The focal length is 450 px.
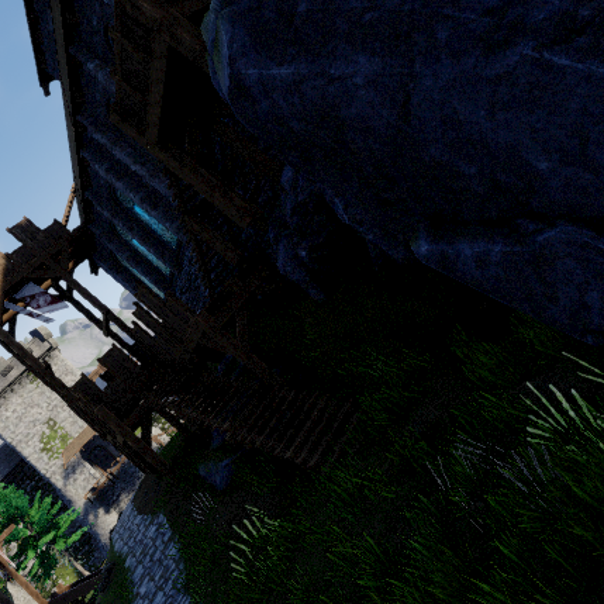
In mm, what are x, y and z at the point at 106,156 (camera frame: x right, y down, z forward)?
(-8125, -6031, 17433)

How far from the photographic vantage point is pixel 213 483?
13734 mm

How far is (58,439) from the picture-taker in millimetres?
48026

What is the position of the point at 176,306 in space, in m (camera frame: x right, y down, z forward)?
(-3.65, 0.07, 12.70)

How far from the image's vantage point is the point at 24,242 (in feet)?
69.4

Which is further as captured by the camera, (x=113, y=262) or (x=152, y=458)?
(x=113, y=262)

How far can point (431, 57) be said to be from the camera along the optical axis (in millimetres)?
3396

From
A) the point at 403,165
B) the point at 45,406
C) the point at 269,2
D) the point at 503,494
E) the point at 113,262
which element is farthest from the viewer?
the point at 45,406

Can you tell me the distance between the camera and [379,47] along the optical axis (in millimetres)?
3532

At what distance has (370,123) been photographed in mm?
4132

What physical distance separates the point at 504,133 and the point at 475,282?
7.01 feet

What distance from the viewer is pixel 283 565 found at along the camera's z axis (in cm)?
896

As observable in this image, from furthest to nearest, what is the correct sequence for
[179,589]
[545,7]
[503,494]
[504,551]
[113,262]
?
[113,262]
[179,589]
[503,494]
[504,551]
[545,7]

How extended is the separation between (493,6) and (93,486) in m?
54.1

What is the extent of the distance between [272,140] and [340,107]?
1469 mm

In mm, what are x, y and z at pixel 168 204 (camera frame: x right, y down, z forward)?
(-5440, -3967, 17401)

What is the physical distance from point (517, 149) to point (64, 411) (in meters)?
55.2

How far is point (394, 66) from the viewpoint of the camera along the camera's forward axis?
11.7 feet

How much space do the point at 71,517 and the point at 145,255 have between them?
21.8m

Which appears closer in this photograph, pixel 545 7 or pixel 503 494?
pixel 545 7

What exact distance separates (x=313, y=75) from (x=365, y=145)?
86 cm

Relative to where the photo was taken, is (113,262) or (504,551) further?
(113,262)

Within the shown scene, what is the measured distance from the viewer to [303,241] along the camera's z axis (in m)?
10.8
